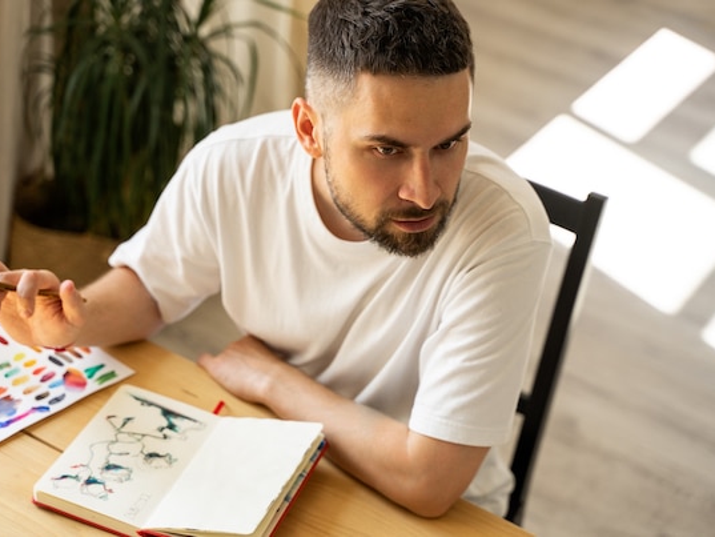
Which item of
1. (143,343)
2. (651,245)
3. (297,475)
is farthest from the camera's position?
(651,245)

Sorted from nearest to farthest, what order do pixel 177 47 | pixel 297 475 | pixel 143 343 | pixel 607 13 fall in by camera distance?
pixel 297 475
pixel 143 343
pixel 177 47
pixel 607 13

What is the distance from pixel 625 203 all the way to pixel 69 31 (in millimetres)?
1744

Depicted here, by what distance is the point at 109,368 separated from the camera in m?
1.44

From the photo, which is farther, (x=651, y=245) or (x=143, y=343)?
(x=651, y=245)

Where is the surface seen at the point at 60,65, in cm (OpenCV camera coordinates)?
(-71, -48, 241)

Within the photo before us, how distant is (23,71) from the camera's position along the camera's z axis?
2435 mm

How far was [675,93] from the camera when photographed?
363 centimetres

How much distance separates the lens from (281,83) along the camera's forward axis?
9.06 ft

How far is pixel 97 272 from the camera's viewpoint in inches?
102

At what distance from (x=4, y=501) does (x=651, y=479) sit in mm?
1642

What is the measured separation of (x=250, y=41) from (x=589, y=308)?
1200 mm

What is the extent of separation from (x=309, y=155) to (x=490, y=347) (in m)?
0.38

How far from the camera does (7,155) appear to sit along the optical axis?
245 cm

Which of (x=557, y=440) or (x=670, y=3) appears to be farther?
(x=670, y=3)

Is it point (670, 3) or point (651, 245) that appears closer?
point (651, 245)

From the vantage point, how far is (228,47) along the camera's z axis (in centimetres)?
272

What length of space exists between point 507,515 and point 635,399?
1.08 meters

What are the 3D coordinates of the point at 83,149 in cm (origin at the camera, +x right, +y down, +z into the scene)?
(-65, -28, 237)

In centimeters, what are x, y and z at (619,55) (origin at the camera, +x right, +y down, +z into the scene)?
(101, -82, 383)

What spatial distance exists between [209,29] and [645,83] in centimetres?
172

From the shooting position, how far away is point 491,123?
11.3ft

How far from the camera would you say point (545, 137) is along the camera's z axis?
11.2ft
